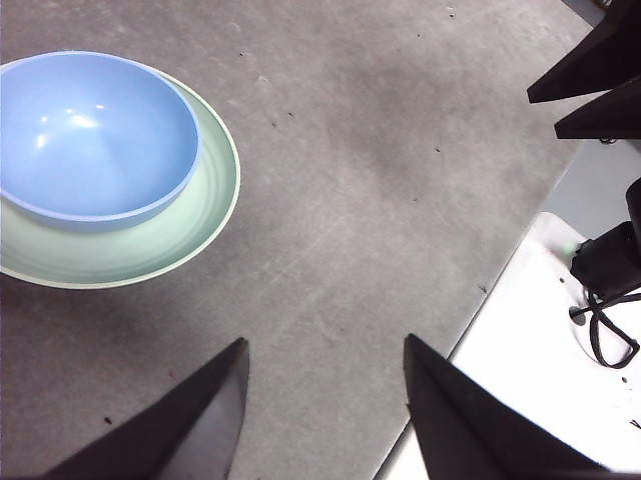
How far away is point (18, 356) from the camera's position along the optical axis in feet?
0.891

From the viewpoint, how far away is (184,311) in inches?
12.57

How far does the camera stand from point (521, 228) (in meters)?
0.483

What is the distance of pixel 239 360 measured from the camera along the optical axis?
109 millimetres

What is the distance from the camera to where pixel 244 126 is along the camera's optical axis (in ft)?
1.346

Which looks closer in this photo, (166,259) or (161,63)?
(166,259)

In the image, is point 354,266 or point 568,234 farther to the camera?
point 568,234

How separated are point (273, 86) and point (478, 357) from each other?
31.4 cm

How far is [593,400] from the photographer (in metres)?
0.408

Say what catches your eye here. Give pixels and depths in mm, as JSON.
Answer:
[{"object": "plate", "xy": [190, 225], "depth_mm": 306}, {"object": "bowl", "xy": [90, 135], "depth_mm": 317}]

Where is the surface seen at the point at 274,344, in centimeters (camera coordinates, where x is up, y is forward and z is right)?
(-7.6, 33.1, -3.9)

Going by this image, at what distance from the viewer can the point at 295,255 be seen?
371 mm

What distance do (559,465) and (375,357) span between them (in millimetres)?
294

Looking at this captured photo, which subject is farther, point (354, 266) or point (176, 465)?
point (354, 266)

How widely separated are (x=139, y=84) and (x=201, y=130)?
0.163 ft

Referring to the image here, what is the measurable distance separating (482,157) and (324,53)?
21.1cm

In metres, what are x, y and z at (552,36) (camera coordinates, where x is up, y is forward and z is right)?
(0.319, 0.713, 0.350)

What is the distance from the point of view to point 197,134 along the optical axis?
302 millimetres
